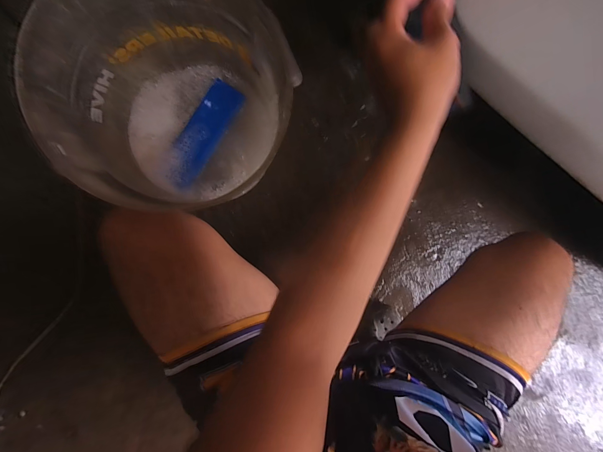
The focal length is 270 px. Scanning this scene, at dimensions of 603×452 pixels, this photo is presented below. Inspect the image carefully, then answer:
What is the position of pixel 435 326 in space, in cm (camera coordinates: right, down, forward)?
(21.3, 16.0, 43.8)

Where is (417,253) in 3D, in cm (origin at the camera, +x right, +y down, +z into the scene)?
(29.2, 7.1, 69.5)

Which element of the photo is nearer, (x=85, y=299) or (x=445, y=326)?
(x=445, y=326)

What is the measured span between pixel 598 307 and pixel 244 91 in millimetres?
1085

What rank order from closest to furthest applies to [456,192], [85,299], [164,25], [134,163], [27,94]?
1. [27,94]
2. [164,25]
3. [134,163]
4. [85,299]
5. [456,192]

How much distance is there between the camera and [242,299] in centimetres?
38.8

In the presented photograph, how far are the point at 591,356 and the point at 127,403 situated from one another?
120.3cm

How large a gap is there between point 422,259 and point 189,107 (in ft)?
2.090

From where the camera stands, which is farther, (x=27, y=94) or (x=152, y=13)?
(x=152, y=13)

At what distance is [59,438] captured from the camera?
0.616m

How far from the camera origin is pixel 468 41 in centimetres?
29.4

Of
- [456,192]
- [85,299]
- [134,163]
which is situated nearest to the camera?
[134,163]

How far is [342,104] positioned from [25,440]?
1055 millimetres

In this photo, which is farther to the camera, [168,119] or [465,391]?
[168,119]

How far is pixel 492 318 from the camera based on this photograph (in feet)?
1.370

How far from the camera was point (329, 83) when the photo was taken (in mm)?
639

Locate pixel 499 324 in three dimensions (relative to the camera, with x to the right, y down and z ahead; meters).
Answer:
(0.292, 0.145, 0.408)

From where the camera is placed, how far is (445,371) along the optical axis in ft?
1.292

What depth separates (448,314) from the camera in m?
0.450

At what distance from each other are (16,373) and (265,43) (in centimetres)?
81.5

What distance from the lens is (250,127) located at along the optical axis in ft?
1.778

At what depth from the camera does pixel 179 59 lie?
1.625 feet

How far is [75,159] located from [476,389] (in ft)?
2.000
